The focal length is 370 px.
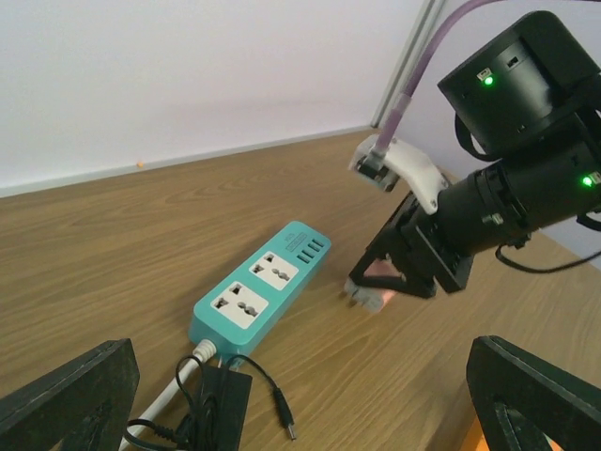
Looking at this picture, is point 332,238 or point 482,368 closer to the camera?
point 482,368

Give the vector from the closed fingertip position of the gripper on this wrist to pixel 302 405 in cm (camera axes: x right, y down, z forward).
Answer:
(0.2, 9.4, 17.1)

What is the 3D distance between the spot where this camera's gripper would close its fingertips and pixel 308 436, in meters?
0.189

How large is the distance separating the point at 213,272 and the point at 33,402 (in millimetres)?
275

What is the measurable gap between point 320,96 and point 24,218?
1.508 feet

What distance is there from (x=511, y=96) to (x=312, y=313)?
226mm

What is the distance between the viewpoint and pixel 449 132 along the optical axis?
71.2cm

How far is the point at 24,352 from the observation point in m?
0.238

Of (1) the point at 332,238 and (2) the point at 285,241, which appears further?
(1) the point at 332,238

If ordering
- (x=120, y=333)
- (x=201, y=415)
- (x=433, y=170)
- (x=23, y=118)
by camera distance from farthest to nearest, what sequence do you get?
(x=23, y=118) > (x=433, y=170) > (x=120, y=333) > (x=201, y=415)

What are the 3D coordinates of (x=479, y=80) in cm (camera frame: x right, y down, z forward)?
(10.8, -9.0, 22.0)

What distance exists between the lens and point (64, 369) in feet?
0.244

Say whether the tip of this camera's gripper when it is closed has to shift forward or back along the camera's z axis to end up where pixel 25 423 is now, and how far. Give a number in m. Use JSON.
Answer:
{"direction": "back", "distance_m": 0.036}

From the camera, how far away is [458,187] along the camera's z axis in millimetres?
275

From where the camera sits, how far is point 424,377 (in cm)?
31.7

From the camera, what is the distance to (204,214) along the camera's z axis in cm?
39.3

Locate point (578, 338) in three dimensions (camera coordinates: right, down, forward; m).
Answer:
(0.322, 0.126, 0.420)

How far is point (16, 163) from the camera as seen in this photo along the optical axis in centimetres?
35.3

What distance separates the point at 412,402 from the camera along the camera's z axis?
29.4cm

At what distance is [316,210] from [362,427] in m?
0.257

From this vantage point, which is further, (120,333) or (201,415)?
(120,333)

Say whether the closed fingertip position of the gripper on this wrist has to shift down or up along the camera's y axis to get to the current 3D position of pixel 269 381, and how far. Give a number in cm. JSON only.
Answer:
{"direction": "down", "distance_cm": 7.7}

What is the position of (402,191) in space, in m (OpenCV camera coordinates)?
(0.160, -0.059, 0.572)

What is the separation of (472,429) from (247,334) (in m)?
0.191

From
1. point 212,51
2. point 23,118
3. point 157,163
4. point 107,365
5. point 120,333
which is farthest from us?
point 157,163

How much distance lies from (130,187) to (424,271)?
0.308 meters

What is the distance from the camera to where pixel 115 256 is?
318 mm
